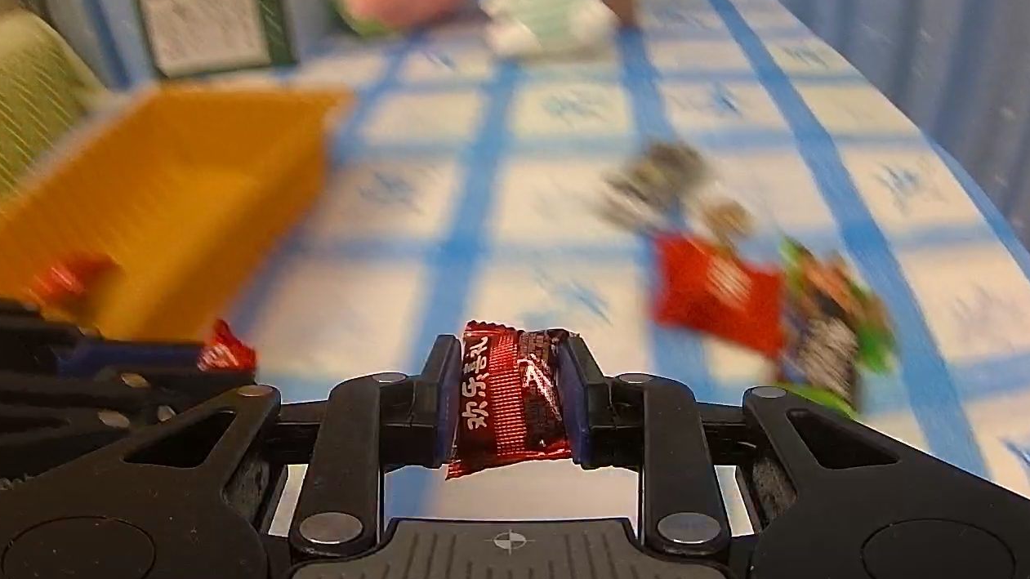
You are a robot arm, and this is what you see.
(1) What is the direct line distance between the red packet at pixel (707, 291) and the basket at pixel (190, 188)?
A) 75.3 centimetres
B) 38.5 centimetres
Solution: B
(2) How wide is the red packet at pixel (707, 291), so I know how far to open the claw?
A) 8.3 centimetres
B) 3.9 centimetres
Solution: B
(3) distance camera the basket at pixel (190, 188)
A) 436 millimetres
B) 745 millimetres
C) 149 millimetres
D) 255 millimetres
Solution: A
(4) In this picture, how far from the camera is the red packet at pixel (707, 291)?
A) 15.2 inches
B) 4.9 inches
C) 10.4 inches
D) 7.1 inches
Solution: C
